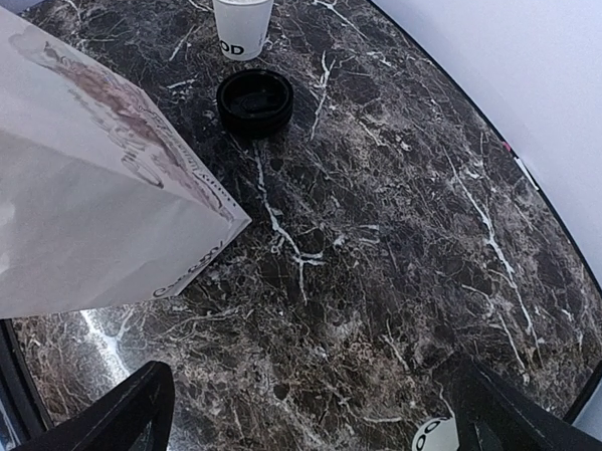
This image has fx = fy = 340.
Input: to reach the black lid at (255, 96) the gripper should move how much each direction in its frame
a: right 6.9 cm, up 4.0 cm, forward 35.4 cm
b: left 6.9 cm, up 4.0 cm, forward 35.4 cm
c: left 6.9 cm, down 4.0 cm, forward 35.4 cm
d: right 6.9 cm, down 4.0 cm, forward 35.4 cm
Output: b
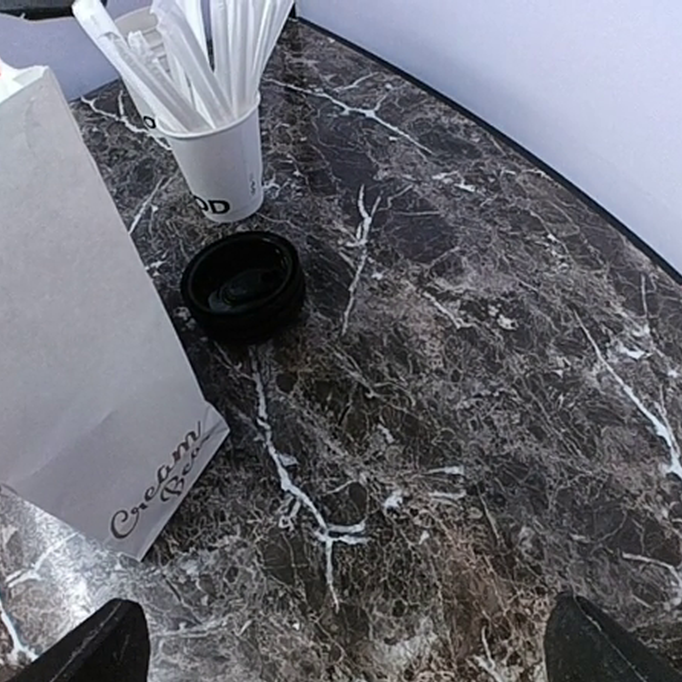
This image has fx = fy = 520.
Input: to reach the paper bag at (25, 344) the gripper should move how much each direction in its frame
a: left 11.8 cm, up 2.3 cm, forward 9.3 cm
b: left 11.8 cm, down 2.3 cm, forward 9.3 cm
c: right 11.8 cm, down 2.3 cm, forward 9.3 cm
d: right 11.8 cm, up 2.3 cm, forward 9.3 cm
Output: a
